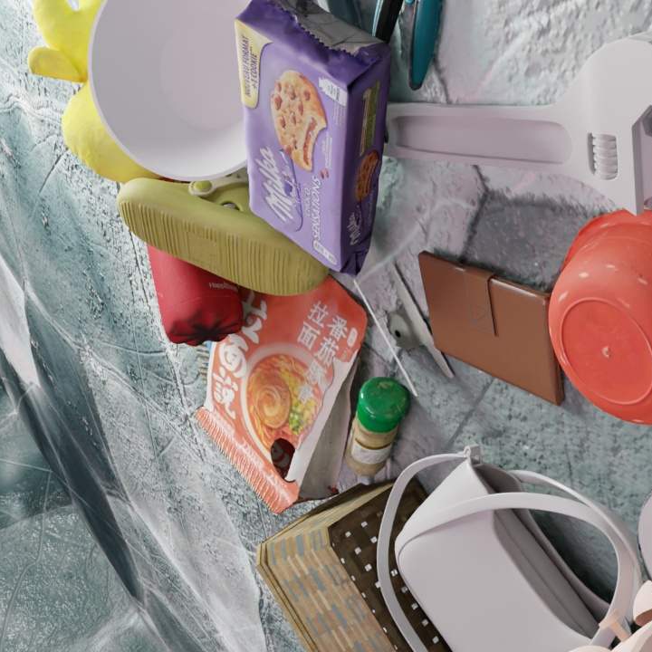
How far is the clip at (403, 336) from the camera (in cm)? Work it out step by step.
Opposite edges: (387, 262), (450, 378)
Real span: about 10.4 cm
Span in the image = sqrt((450 - 387)^2 + (378 - 262)^2) = 132 px
Focal length: about 830 px
Distance from the camera = focal length * real span / span in the image = 830 * 10.4 / 132 = 65.4 cm
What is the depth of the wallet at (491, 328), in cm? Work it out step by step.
Opposite edges: (420, 253), (560, 404)
Real span: about 14.1 cm
Span in the image = sqrt((560 - 420)^2 + (404 - 253)^2) = 206 px
Distance from the camera = focal length * real span / span in the image = 830 * 14.1 / 206 = 56.8 cm
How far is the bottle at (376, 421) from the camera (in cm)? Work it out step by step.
Opposite edges: (391, 378), (356, 475)
Real span: about 9.1 cm
Span in the image = sqrt((391 - 356)^2 + (475 - 378)^2) = 103 px
Distance from the camera = focal length * real span / span in the image = 830 * 9.1 / 103 = 73.3 cm
